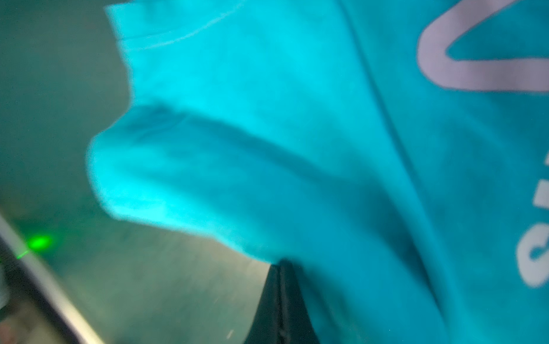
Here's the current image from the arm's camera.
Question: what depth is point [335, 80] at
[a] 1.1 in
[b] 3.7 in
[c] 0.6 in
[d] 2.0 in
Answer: [b]

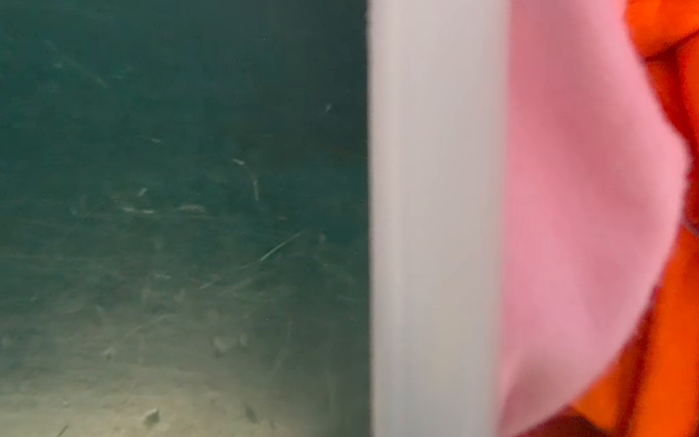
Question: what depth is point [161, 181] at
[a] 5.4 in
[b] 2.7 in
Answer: [a]

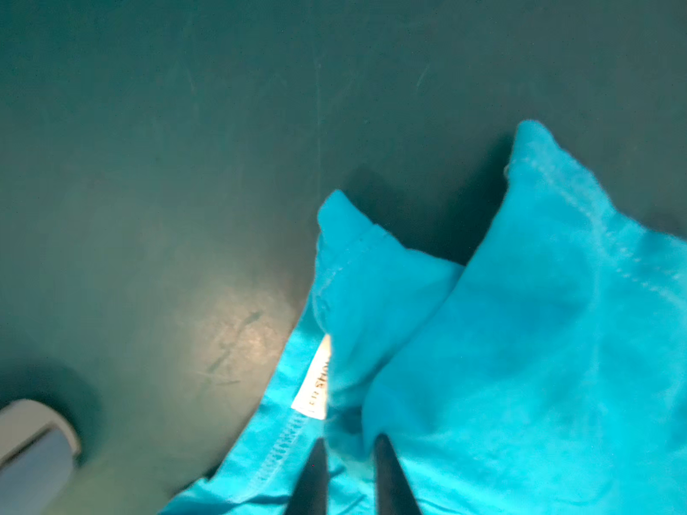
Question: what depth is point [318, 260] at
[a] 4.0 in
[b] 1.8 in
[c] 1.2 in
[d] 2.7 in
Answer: [a]

